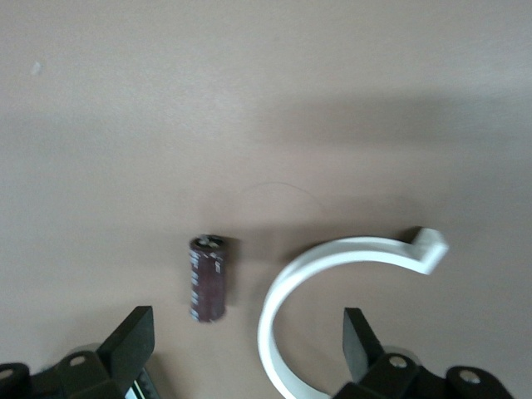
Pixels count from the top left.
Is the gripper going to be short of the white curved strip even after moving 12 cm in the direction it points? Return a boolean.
False

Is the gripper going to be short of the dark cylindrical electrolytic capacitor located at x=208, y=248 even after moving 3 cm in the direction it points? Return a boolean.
True

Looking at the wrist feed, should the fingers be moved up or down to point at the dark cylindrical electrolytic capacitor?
Up.

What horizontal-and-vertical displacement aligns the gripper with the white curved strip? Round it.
Adjust 11 cm to the right and 2 cm up.

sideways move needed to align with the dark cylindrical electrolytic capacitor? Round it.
Roughly 3 cm to the left.

